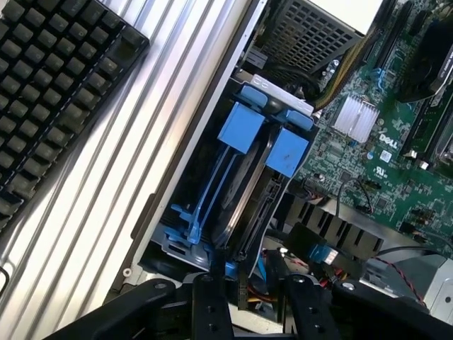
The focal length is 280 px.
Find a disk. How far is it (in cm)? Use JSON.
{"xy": [239, 185], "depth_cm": 19.6}
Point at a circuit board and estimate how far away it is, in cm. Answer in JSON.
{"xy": [397, 163], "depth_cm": 34.1}
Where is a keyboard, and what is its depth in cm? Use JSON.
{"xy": [50, 91], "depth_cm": 27.2}
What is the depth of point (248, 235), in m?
0.184
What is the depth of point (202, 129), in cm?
15.8
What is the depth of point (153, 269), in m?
0.167
